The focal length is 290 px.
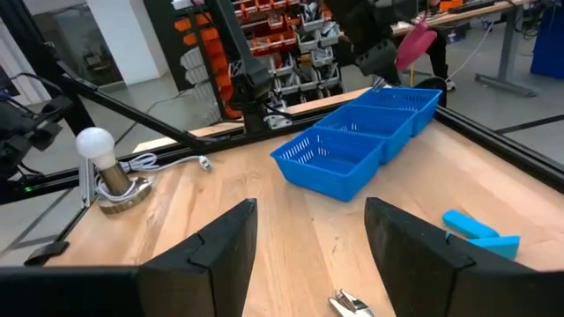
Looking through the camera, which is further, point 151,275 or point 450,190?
point 450,190

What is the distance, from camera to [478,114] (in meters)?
2.296

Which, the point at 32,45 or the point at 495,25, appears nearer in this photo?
the point at 32,45

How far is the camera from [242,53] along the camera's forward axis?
588mm

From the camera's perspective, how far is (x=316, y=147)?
533 mm

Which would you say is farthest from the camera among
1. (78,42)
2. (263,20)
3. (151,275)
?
(78,42)

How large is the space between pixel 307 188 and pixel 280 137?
227mm

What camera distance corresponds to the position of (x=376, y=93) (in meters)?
0.631

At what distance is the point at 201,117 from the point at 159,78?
261.5cm

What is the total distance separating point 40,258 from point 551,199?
28.64 inches

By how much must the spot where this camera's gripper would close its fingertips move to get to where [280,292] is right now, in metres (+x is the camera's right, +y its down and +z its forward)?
(-0.014, 0.127, 0.200)

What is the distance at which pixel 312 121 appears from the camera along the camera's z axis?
0.669 m

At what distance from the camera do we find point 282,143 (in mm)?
640

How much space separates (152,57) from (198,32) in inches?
124.59

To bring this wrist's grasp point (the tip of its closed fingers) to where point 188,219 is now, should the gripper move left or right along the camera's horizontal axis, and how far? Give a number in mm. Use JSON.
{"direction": "left", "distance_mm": 167}

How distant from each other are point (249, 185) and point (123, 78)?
558.2cm

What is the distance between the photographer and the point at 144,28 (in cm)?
478.6

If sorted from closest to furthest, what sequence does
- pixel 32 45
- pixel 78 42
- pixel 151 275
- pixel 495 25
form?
pixel 151 275 → pixel 32 45 → pixel 495 25 → pixel 78 42

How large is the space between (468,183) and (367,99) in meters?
0.294

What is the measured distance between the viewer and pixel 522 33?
242.4 cm

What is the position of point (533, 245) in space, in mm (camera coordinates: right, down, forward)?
(260, 89, 291)

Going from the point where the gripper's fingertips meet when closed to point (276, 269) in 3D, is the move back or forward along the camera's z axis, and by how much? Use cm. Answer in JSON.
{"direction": "forward", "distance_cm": 22.8}

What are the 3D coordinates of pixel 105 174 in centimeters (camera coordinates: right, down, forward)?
(-33.2, 2.8, 52.3)

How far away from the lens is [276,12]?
6.833 feet

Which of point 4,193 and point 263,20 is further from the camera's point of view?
point 263,20

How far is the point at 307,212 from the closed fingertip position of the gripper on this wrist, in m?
0.312

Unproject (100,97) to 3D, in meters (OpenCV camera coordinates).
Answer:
(-0.380, -0.129, 0.582)
